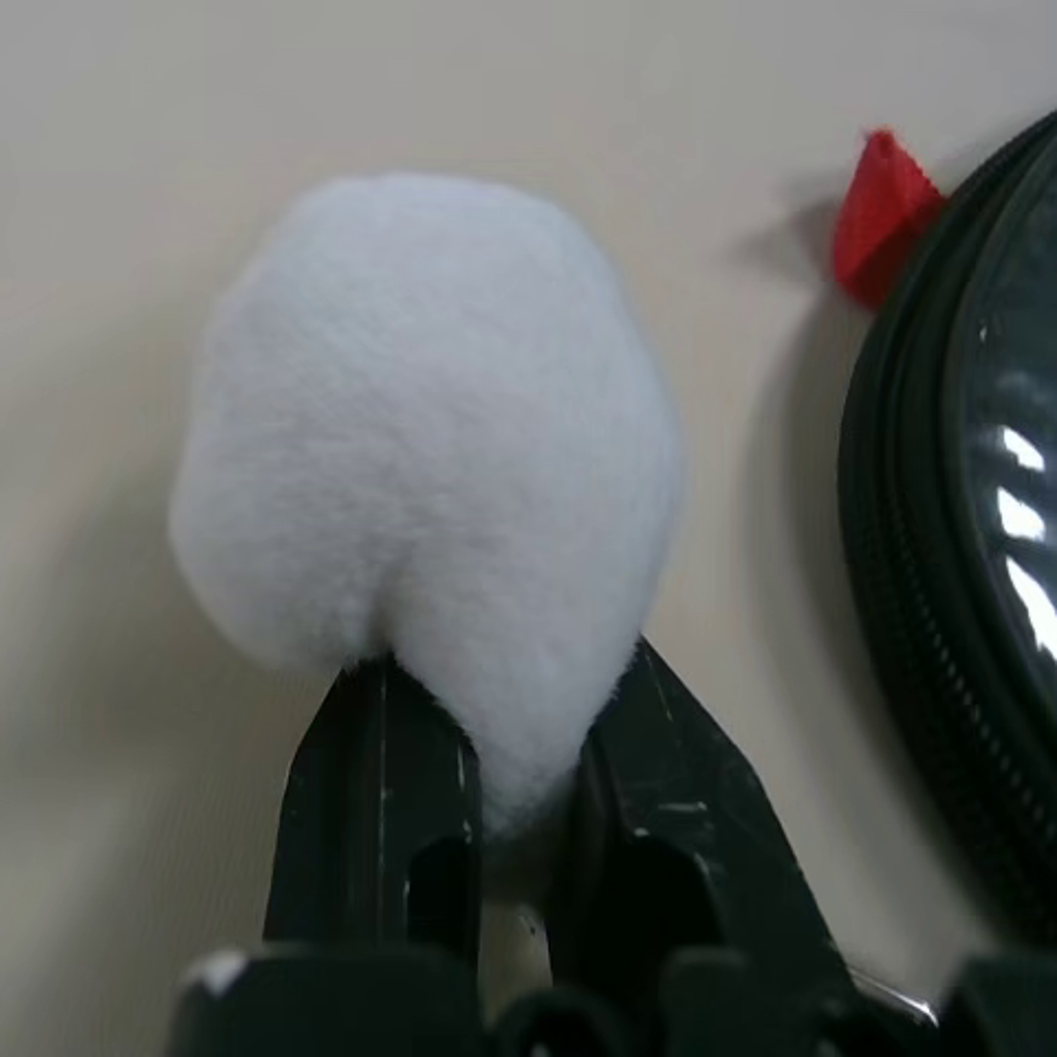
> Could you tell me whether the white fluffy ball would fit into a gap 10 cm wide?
yes
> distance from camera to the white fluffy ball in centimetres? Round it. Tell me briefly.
That's 7 cm.
